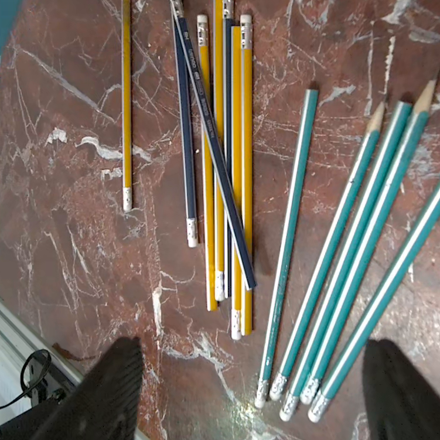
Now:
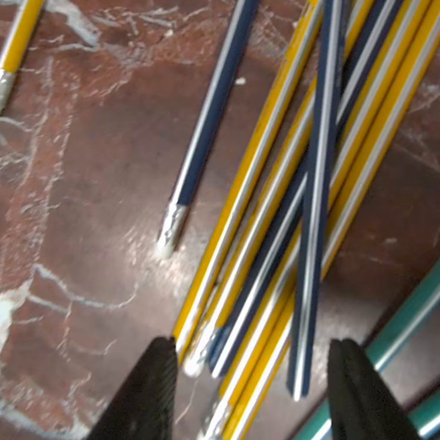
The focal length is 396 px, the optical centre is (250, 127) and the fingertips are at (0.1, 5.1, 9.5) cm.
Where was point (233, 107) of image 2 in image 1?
[198, 163]
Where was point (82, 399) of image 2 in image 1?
[192, 333]
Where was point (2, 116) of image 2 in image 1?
[132, 207]
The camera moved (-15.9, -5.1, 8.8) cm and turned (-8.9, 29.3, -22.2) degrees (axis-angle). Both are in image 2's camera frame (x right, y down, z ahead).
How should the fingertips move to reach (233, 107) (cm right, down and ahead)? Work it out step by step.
Match in image 1: (198, 163)
Lens distortion: small
With the camera's turn undone = (198, 163) rotated by (8.9, -29.3, 22.2) degrees = (-41, 29)
Disparity in x = -41 - 233 = -274 px
Pixels from centre = -41 - 250 = -291 px
Depth = (focal length · move right - pixels from centre · move ahead) / disparity = (396 · (-15.9) - (-291) · 8.8) / (-274) = (-6296.4 - (-2560.8)) / (-274) = -3735.6 / (-274) = 13.6 cm
Right of the camera = (x - centre x) · depth / focal length = (233 - 250) · 13.6 / 396 = -0.6 cm
Down from the camera = (y - centre y) · depth / focal length = (107 - 127) · 13.6 / 396 = -0.7 cm
From the fingertips = (right, down, depth) - fingertips = (-0.6, -0.7, 13.6) - (0.1, 5.1, 9.5) = (-0.7, -5.8, 4.1) cm
Between the fingers? no
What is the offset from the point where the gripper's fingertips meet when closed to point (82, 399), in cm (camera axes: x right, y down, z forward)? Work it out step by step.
Match in image 1: (192, 333)
Lens distortion: small
With the camera's turn undone = (192, 333) rotated by (8.9, -29.3, 22.2) degrees = (-125, 219)
Disparity in x = -125 - 82 = -207 px
Pixels from centre = -125 - 250 = -375 px
Depth = (focal length · move right - pixels from centre · move ahead) / disparity = (396 · (-15.9) - (-375) · 8.8) / (-207) = (-6296.4 - (-3300)) / (-207) = -2996.4 / (-207) = 14.5 cm
Right of the camera ≈ -6.2 cm
Down from the camera ≈ 9.3 cm
From the fingertips = (right, down, depth) - fingertips = (-6.2, 9.3, 14.5) - (0.1, 5.1, 9.5) = (-6.3, 4.2, 5.0) cm
Between the fingers? no
